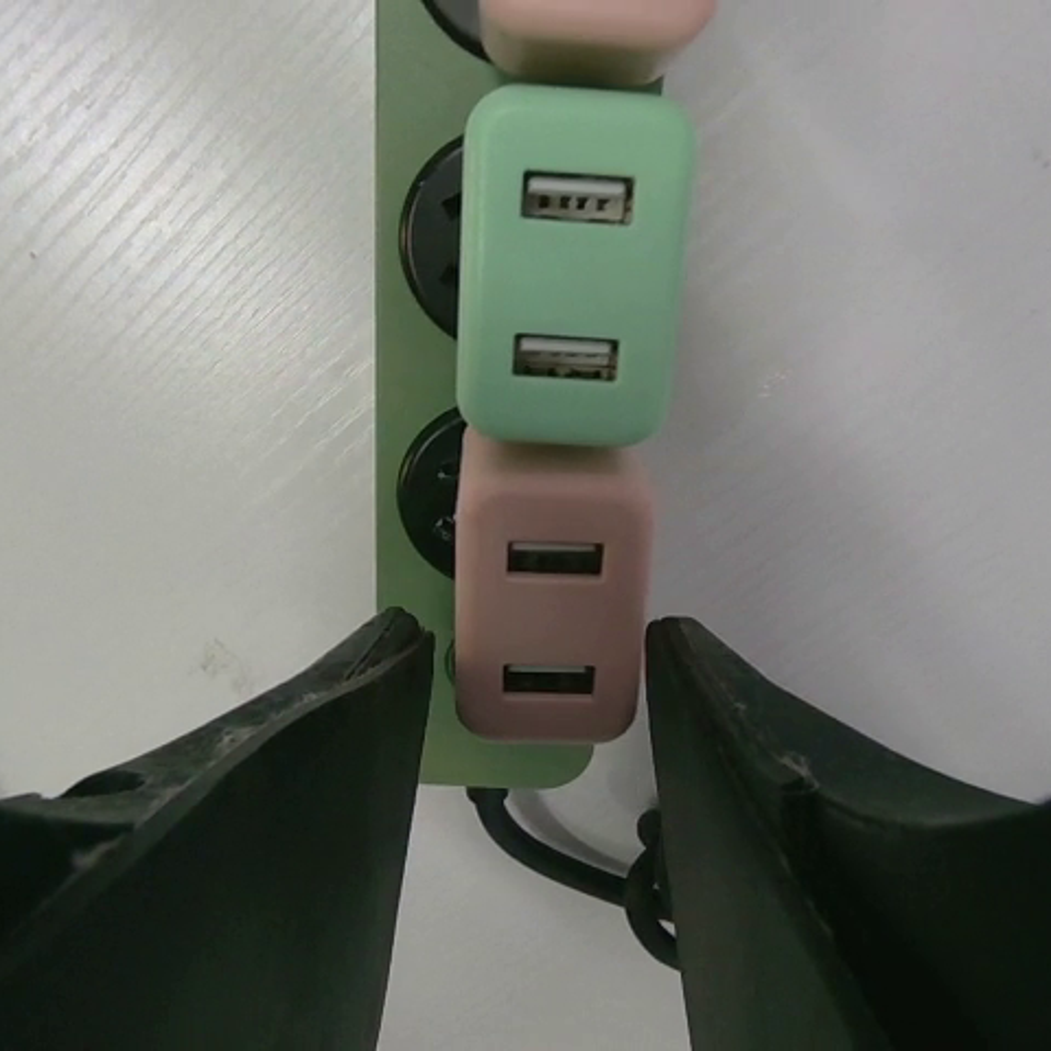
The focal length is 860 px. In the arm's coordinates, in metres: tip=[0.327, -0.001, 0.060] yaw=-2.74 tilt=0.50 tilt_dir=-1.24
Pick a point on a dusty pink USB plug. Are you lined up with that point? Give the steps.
Dusty pink USB plug: at (552, 526)
Going straight down, the gripper lands at: (535, 626)
Offset right in the picture ≈ 0.001 m
Offset up in the picture ≈ 0.031 m
Picture right, in the arm's axes = (cos(yaw), sin(yaw)) = (cos(-2.74), sin(-2.74)) = (-0.920, -0.391)
Picture up, in the arm's axes = (-sin(yaw), cos(yaw)) = (0.391, -0.920)
Move = offset right × picture right + offset up × picture up = 0.001 × (-0.920, -0.391) + 0.031 × (0.391, -0.920) = (0.011, -0.029) m
New position = tip + move = (0.327, -0.001) + (0.011, -0.029) = (0.338, -0.030) m
Length of the move = √(0.011² + (-0.029)²) = 0.031 m
Lined up (within 0.02 m)? 0.031 ≥ 0.02, so no
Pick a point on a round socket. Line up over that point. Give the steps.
Round socket: at (428, 487)
Going straight down, the gripper lands at: (535, 626)
Offset right in the picture ≈ -0.019 m
Offset up in the picture ≈ 0.021 m
Picture right, in the arm's axes = (cos(yaw), sin(yaw)) = (cos(-2.74), sin(-2.74)) = (-0.920, -0.391)
Picture up, in the arm's axes = (-sin(yaw), cos(yaw)) = (0.391, -0.920)
Move = offset right × picture right + offset up × picture up = -0.019 × (-0.920, -0.391) + 0.021 × (0.391, -0.920) = (0.026, -0.012) m
New position = tip + move = (0.327, -0.001) + (0.026, -0.012) = (0.353, -0.013) m
Length of the move = √(0.026² + (-0.012)²) = 0.029 m
Lined up before the move (within 0.02 m)? 0.029 ≥ 0.02, so no
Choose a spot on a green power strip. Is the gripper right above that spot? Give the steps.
Green power strip: at (432, 82)
Going straight down, the gripper lands at: (535, 626)
Offset right in the picture ≈ -0.016 m
Offset up in the picture ≈ 0.086 m
Picture right, in the arm's axes = (cos(yaw), sin(yaw)) = (cos(-2.74), sin(-2.74)) = (-0.920, -0.391)
Picture up, in the arm's axes = (-sin(yaw), cos(yaw)) = (0.391, -0.920)
Move = offset right × picture right + offset up × picture up = -0.016 × (-0.920, -0.391) + 0.086 × (0.391, -0.920) = (0.048, -0.073) m
New position = tip + move = (0.327, -0.001) + (0.048, -0.073) = (0.375, -0.074) m
Length of the move = √(0.048² + (-0.073)²) = 0.087 m
Lined up (within 0.02 m)? 0.087 ≥ 0.02, so no
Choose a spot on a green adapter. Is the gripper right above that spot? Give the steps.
Green adapter: at (579, 174)
Going straight down, the gripper lands at: (535, 626)
Offset right in the picture ≈ 0.004 m
Offset up in the picture ≈ 0.073 m
Picture right, in the arm's axes = (cos(yaw), sin(yaw)) = (cos(-2.74), sin(-2.74)) = (-0.920, -0.391)
Picture up, in the arm's axes = (-sin(yaw), cos(yaw)) = (0.391, -0.920)
Move = offset right × picture right + offset up × picture up = 0.004 × (-0.920, -0.391) + 0.073 × (0.391, -0.920) = (0.025, -0.069) m
New position = tip + move = (0.327, -0.001) + (0.025, -0.069) = (0.352, -0.070) m
Length of the move = √(0.025² + (-0.069)²) = 0.073 m
Lined up (within 0.02 m)? 0.073 ≥ 0.02, so no
